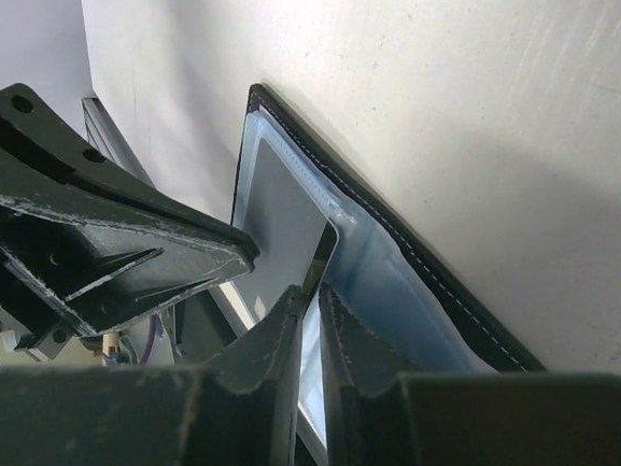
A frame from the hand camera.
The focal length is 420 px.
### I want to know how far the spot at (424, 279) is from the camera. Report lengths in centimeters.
11.1 centimeters

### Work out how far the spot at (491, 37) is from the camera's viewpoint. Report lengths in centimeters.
9.0 centimeters

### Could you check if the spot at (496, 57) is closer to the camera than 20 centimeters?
yes

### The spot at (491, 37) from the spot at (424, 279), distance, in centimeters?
5.9 centimeters

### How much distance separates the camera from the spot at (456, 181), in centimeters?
10.4 centimeters

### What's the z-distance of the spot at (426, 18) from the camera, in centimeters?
10.2 centimeters

